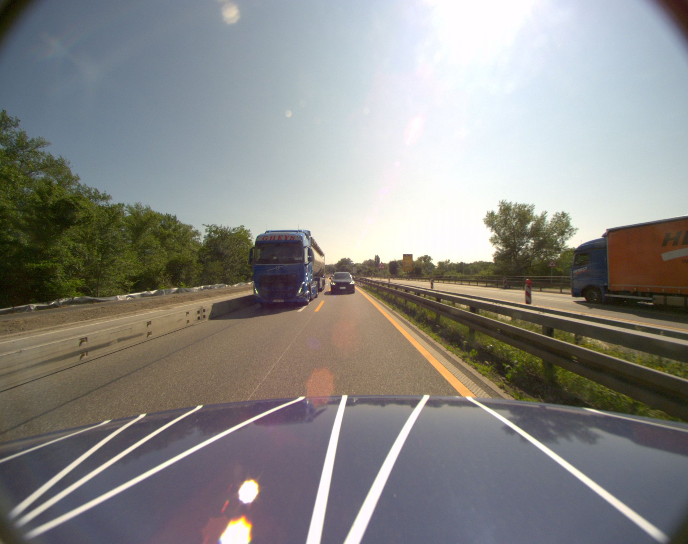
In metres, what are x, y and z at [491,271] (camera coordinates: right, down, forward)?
(22.48, -0.54, 37.17)

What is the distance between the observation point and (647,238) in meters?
10.9

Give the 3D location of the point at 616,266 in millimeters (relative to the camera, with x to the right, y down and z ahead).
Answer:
(13714, -433, 12236)

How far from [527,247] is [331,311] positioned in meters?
32.9

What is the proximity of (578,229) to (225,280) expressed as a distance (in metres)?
45.9

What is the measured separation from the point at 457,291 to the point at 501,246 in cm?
1403

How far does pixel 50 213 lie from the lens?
12.7m

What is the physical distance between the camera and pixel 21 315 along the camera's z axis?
36.3ft

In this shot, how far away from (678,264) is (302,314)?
51.2 feet

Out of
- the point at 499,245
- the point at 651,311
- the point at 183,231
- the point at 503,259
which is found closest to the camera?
the point at 651,311

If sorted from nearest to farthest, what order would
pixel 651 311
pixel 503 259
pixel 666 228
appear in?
pixel 666 228 → pixel 651 311 → pixel 503 259

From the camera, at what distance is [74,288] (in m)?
13.4

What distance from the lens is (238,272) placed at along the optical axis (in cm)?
3568

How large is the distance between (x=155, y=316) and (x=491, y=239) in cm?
4362

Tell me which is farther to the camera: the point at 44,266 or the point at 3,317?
the point at 44,266

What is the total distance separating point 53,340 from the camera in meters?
6.93

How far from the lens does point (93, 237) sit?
15420 millimetres

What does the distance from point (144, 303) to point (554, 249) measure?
145ft

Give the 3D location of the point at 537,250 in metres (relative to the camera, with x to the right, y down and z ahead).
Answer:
(23.30, -2.99, 29.34)

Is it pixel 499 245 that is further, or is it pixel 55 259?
pixel 499 245

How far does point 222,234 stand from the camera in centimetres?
3403

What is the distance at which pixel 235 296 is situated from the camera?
20.4 m

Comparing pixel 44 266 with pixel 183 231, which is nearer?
pixel 44 266
